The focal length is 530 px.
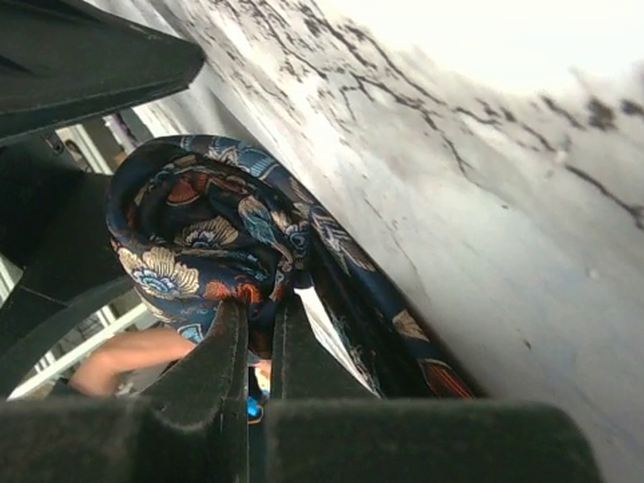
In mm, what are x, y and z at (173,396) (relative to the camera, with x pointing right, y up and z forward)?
(-22, -23, 77)

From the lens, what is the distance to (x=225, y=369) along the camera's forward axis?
0.295 ft

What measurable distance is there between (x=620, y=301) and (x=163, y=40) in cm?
11.4

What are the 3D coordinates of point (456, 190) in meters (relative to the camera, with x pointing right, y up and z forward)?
(0.018, 0.007, 0.070)

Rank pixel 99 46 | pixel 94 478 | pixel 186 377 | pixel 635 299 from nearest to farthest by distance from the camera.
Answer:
pixel 94 478, pixel 635 299, pixel 186 377, pixel 99 46

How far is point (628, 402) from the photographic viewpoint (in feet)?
0.217

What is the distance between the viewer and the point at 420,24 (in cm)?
5.5

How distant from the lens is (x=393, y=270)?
0.111m

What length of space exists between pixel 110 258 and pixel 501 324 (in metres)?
0.156

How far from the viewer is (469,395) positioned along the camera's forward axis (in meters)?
0.109

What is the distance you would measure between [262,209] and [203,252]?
18 mm

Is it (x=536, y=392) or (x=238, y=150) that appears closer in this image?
(x=536, y=392)

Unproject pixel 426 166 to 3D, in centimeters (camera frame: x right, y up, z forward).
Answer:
(1.4, 1.0, 7.2)

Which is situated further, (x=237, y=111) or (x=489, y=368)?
(x=237, y=111)

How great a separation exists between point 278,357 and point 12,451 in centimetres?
6.6

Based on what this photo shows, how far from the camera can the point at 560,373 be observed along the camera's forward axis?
3.03 inches

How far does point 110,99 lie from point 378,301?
8.0 cm

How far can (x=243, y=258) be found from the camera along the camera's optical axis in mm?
130

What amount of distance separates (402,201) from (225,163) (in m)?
0.066

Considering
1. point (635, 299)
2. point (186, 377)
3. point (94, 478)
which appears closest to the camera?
point (94, 478)

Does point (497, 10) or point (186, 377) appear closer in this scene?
point (497, 10)

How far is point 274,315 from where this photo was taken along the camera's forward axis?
12.6 centimetres

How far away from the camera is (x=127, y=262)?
0.136m
